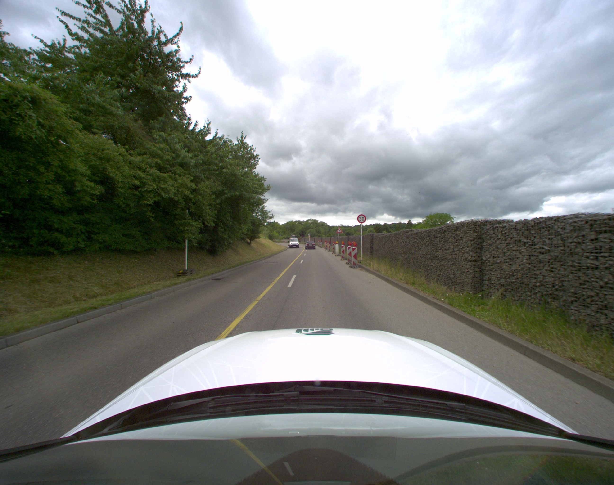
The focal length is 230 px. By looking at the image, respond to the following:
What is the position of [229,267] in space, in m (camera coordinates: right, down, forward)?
(-4.85, 1.52, 13.61)

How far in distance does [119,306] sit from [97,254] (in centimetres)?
394

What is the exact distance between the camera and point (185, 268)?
34.4ft

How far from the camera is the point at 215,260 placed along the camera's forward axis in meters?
15.3

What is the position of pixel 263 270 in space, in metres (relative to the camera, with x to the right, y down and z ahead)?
(-2.70, 1.63, 12.86)

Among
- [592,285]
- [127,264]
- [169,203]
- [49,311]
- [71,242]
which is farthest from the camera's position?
[169,203]

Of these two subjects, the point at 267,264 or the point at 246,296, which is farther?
the point at 267,264

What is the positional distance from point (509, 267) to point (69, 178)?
1027 cm

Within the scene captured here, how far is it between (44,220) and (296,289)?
7.17 m

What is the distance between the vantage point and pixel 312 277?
10199 millimetres

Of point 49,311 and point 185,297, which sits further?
point 185,297

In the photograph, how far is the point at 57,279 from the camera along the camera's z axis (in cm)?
600

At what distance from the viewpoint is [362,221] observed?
15.0 metres

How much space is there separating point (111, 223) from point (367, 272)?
10478 millimetres

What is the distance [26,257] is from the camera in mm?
5976

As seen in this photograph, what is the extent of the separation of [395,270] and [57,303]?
1073 centimetres

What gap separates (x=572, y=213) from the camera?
3707mm

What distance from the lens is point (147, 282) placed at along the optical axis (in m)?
8.36

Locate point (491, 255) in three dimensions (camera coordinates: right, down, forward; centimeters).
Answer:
(420, 34, 534)

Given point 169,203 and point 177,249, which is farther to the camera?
point 177,249

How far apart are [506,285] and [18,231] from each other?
11.7 meters

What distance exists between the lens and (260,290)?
7447 millimetres

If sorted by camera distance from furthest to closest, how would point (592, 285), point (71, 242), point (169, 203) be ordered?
point (169, 203)
point (71, 242)
point (592, 285)
